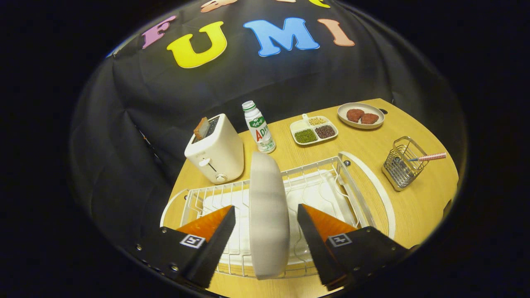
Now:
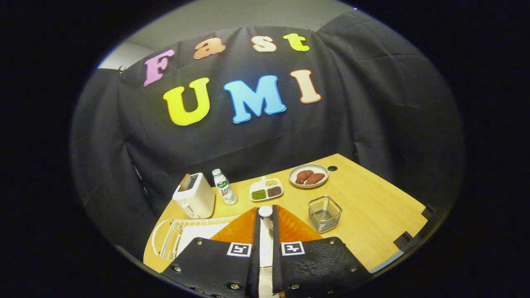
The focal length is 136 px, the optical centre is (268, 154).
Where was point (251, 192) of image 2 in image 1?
[294, 133]
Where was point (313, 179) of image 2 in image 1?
[369, 119]
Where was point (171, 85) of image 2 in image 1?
[175, 37]
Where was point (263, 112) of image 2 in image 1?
[294, 47]
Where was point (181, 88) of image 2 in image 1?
[189, 35]
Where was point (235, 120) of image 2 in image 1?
[261, 53]
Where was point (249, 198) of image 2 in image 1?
[293, 141]
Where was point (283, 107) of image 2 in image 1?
[316, 45]
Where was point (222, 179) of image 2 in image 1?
[257, 114]
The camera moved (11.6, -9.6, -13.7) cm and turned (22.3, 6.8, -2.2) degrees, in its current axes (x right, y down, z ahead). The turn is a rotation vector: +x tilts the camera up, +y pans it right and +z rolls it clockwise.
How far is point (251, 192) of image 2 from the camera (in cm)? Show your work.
Match in image 1: (294, 133)
Lens distortion: too large to triangulate
Depth by eye ≈ 63.0 cm
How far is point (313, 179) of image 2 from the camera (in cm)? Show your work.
Match in image 1: (369, 119)
Lens distortion: too large to triangulate
Depth by eye ≈ 60.8 cm
